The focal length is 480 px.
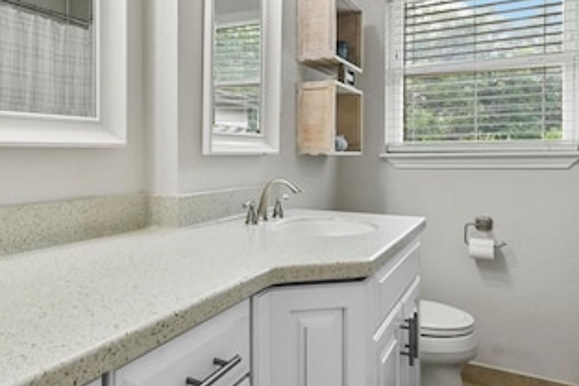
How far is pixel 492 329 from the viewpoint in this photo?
249cm

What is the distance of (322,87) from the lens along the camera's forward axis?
6.98ft

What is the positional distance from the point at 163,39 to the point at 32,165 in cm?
56

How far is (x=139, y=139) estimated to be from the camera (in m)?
1.37

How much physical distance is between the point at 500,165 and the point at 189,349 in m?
2.06

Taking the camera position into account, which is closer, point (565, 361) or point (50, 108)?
point (50, 108)

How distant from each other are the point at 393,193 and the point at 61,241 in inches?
74.6

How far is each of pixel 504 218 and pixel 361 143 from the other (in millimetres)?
735

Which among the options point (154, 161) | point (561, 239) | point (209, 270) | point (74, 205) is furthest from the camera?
point (561, 239)

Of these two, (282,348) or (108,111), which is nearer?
(282,348)

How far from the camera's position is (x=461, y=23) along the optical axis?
2500 mm

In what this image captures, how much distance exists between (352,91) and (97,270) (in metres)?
1.73

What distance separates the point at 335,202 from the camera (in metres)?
2.73

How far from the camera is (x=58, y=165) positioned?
108cm

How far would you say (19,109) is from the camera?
98 cm

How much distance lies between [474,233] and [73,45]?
2.02m

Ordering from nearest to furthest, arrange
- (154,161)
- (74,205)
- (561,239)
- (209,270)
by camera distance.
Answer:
(209,270) < (74,205) < (154,161) < (561,239)

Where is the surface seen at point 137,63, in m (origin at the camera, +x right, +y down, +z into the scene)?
(-0.45, -0.39, 1.34)

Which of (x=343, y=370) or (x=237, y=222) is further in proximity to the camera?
(x=237, y=222)

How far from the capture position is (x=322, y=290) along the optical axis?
1050 millimetres

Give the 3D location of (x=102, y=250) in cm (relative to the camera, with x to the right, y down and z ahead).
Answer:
(-43, 13, 104)

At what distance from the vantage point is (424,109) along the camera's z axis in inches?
102

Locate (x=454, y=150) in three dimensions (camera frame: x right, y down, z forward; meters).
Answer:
(0.78, -0.22, 2.49)
